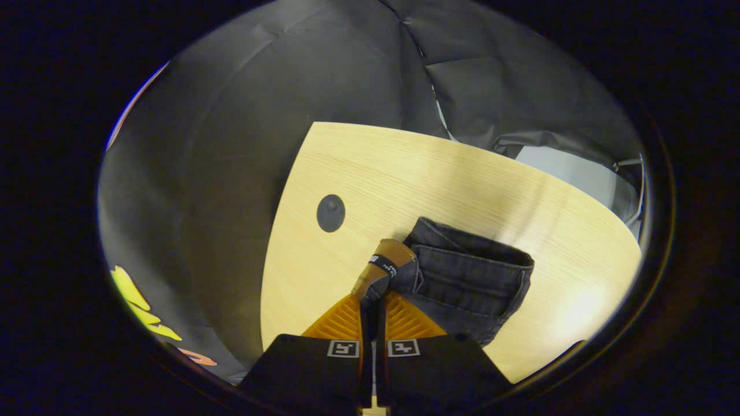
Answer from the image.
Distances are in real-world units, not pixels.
The straight-line distance between the spot at column 368, row 299 and the spot at column 421, row 334 is 0.050 m.
The straight-line distance between the spot at column 243, row 270 and the spot at column 324, row 143 is 0.321 m.
The straight-line distance between the spot at column 440, row 283 and the spot at column 435, row 297 is 0.016 m.
